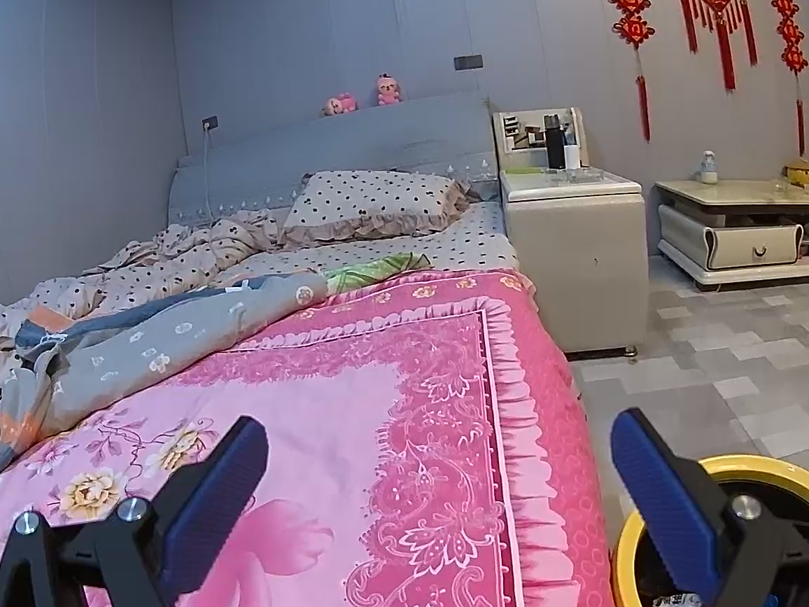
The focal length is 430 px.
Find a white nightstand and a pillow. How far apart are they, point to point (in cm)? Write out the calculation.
White nightstand: pixel (576, 227), depth ≈ 128.8 cm
Pillow: pixel (339, 204), depth ≈ 182.4 cm
Difference in the image plane ≈ 88.6 cm
Depth difference = 182.4 - 128.8 = 53.6 cm
Total distance = √(difference in the image plane² + depth difference²) = √(88.6² + 53.6²) = 103.6 cm
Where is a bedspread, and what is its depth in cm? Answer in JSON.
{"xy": [412, 568], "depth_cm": 27.6}
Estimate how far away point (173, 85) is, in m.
2.314
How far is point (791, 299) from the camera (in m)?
1.556
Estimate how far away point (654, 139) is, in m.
2.181
